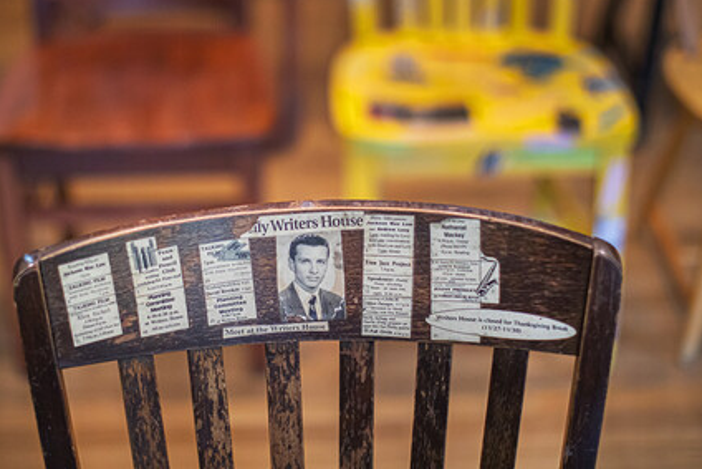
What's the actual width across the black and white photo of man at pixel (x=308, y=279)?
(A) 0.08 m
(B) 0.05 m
(B)
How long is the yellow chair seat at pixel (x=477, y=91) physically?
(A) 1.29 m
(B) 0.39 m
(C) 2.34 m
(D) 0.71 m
(B)
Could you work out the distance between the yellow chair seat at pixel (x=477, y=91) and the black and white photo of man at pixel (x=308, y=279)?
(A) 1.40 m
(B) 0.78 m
(B)
